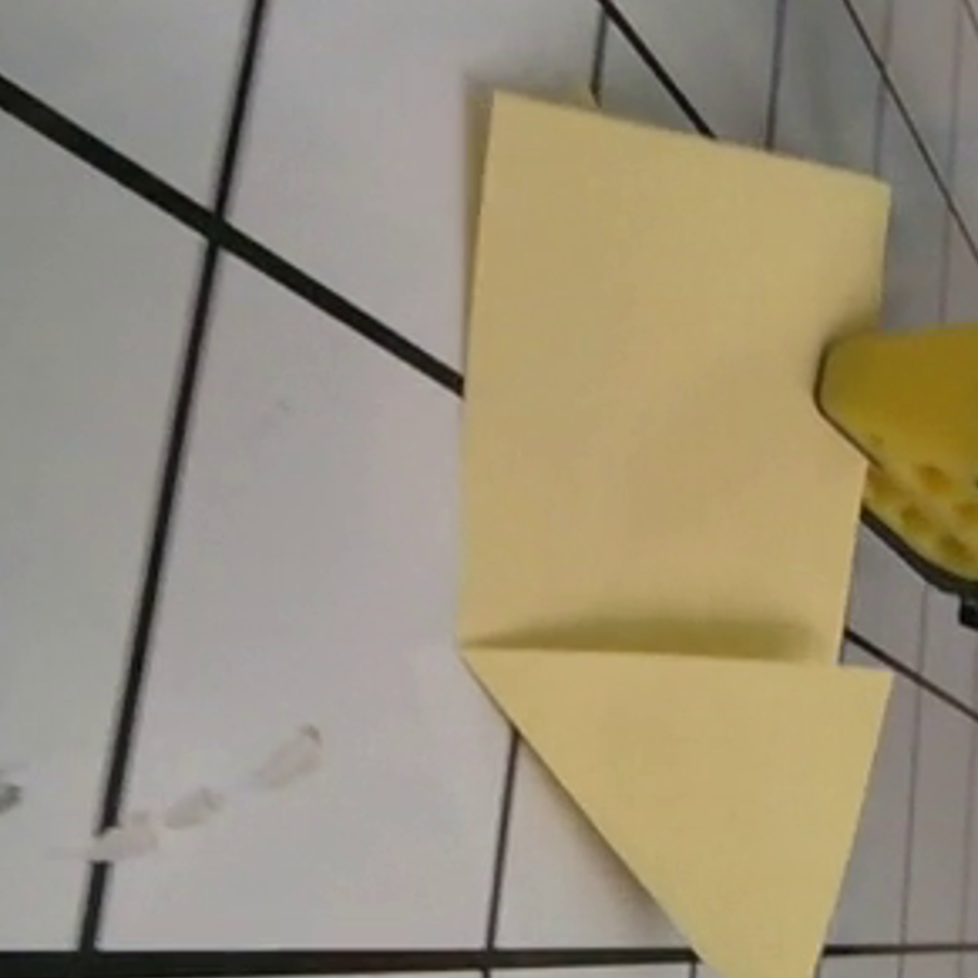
Measured end to end, the paper located at x=660, y=485 is approximately 15.6 centimeters.
The paper located at x=660, y=485 appears at a camera distance of 26.1 centimeters.
